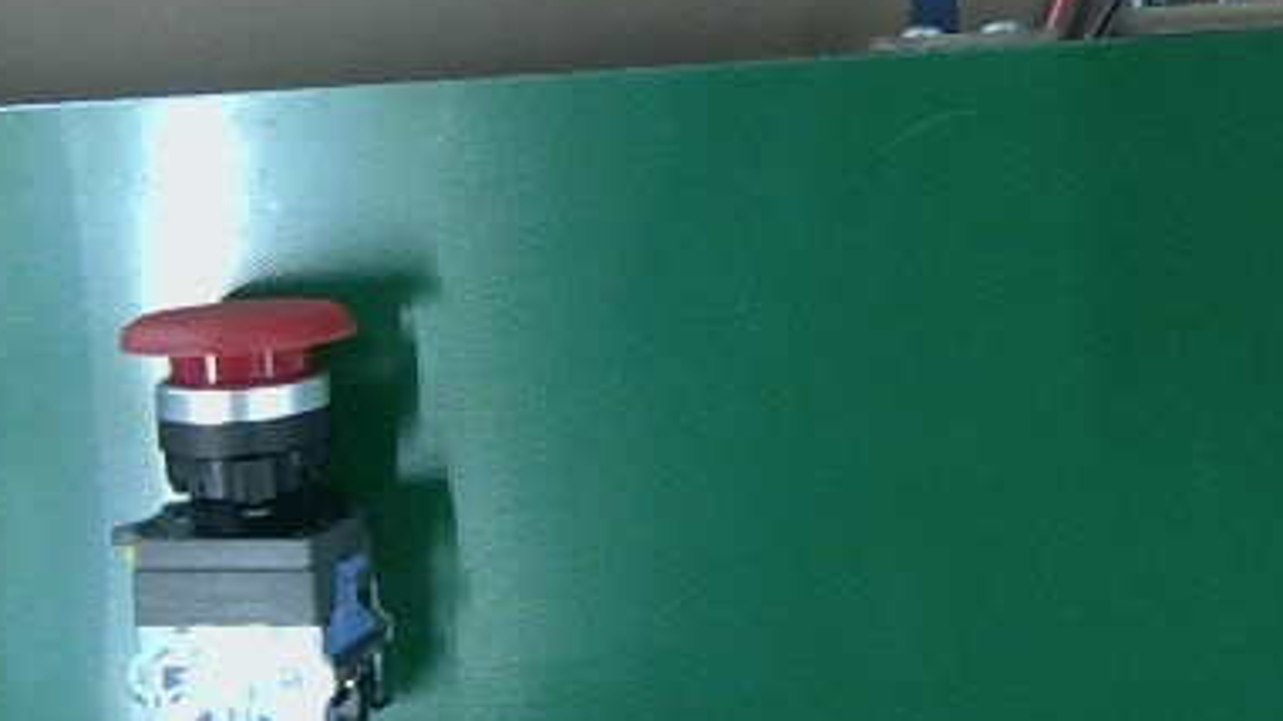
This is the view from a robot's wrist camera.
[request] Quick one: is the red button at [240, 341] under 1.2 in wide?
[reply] Yep
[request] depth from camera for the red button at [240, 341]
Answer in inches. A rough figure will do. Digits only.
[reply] 11
